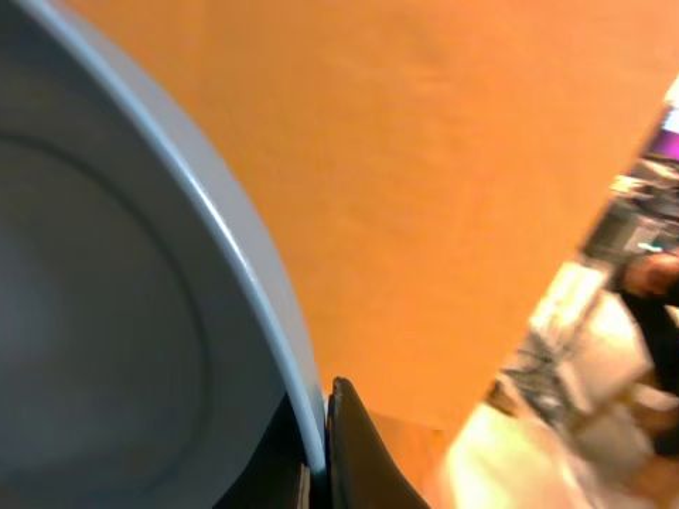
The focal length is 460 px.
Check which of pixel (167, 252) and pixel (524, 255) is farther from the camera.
pixel (524, 255)

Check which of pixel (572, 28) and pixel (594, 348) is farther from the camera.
pixel (594, 348)

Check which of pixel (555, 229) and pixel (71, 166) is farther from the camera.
pixel (555, 229)

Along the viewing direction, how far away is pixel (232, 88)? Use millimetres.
about 416 mm

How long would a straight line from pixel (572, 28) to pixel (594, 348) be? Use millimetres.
about 2202 mm

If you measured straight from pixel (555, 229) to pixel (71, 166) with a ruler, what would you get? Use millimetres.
about 457 mm

